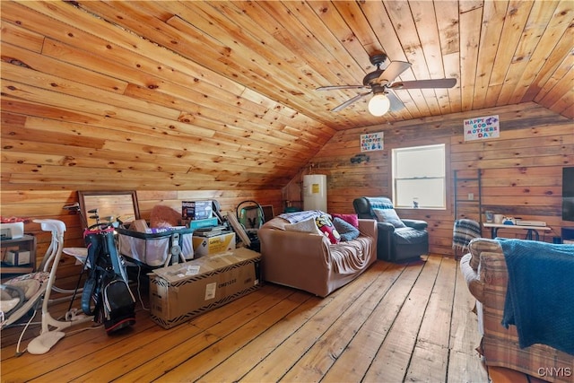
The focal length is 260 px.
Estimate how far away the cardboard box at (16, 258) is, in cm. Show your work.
Edges: (5, 258), (30, 258)
Real size ~ 23.9 cm
Size in the image = 30 - 5 = 25 px
Distance from the camera = focal length * real size / size in the image = 260 * 23.9 / 25 = 248.6 cm
